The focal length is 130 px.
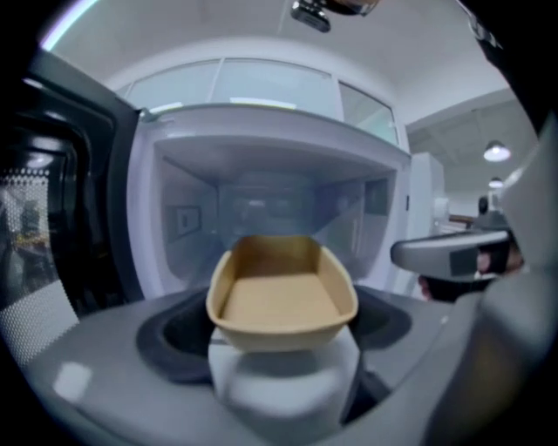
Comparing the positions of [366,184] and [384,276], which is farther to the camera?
[366,184]

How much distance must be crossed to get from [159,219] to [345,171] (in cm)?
24.5

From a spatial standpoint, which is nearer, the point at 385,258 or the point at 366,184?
the point at 385,258

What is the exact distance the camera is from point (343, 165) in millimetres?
154

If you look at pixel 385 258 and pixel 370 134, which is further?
pixel 385 258

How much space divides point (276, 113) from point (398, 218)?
0.198m

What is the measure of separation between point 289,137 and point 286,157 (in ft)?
0.138

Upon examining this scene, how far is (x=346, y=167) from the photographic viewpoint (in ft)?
0.533

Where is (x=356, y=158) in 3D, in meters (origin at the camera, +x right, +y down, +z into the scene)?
(0.085, -0.074, 0.127)

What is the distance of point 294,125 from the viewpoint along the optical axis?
0.101 m

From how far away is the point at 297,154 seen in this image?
136mm

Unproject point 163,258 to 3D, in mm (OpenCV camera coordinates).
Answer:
(-127, 38, 112)

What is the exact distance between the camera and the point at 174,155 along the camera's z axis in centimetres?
11.0

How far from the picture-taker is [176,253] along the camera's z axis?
0.141 metres

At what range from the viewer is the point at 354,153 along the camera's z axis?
0.388ft

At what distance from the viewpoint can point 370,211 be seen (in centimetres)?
18.4

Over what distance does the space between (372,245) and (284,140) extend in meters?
0.191

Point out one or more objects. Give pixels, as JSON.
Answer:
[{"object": "microwave door", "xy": [52, 200]}]
